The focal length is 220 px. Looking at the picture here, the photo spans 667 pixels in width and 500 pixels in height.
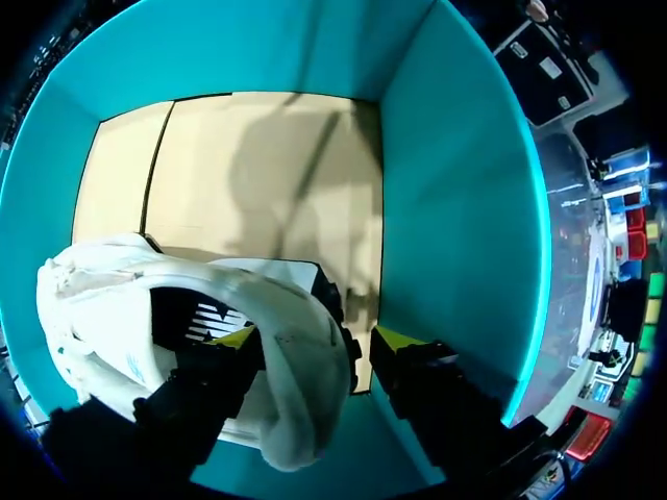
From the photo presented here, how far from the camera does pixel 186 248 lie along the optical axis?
0.505ft

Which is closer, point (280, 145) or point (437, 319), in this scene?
point (437, 319)

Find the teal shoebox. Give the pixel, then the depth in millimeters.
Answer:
(448, 208), 95 millimeters

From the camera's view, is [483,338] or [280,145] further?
[280,145]

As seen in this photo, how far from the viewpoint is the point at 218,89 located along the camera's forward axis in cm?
15.3

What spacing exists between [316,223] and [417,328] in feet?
0.343

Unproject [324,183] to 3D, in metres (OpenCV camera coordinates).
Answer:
(-0.002, -0.053, 0.172)

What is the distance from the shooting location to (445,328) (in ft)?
0.297

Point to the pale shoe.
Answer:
(105, 302)

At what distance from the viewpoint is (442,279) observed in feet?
0.322

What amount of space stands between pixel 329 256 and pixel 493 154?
0.131 m

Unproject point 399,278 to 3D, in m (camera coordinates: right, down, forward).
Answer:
(0.050, 0.020, 0.144)

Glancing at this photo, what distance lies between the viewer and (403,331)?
5.15 inches

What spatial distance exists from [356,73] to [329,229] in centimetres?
14.0

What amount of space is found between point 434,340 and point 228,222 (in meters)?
0.161

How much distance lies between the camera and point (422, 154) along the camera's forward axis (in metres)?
0.116

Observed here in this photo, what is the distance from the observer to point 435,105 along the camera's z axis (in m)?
0.096

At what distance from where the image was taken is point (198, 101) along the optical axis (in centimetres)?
15.8

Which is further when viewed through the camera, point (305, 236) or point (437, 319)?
point (305, 236)
